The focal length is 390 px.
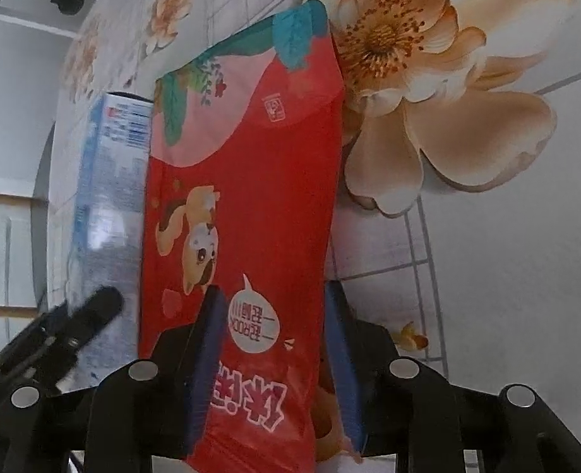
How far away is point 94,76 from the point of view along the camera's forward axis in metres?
0.35

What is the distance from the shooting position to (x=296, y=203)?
11.9cm

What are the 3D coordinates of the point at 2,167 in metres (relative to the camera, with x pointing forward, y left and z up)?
(1.212, 1.137, 0.246)

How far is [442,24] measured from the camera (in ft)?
0.29

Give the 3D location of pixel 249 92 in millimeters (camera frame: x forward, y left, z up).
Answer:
(138, 15, 53)

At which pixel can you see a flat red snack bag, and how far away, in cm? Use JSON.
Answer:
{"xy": [246, 179], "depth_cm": 13.8}

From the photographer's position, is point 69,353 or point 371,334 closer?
point 371,334

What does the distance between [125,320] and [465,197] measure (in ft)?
0.59

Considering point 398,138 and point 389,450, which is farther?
point 398,138

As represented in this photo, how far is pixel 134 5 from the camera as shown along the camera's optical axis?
0.29m

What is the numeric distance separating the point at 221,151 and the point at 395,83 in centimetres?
7.5

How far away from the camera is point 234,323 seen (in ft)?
0.45

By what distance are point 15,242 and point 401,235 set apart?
1848mm

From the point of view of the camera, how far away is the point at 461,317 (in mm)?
85

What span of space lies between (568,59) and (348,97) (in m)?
0.07

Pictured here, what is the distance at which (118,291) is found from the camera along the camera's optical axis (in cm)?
19.6

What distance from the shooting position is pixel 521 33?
73 millimetres
